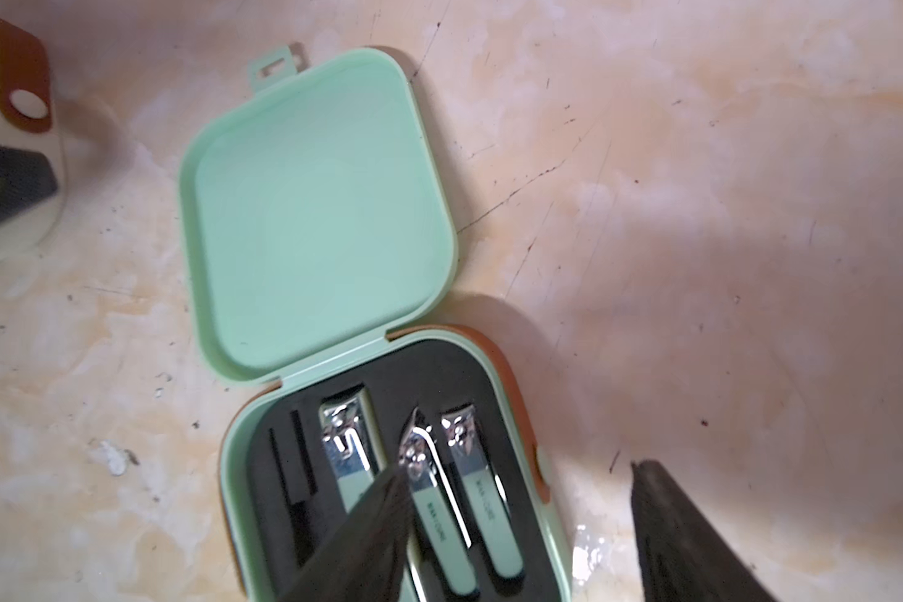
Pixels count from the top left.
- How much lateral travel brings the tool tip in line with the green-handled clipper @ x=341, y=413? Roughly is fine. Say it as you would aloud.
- Six centimetres left.
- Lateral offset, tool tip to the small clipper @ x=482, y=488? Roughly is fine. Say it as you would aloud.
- One centimetre left.
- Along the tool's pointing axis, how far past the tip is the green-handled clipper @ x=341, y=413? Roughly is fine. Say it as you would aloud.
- Five centimetres.
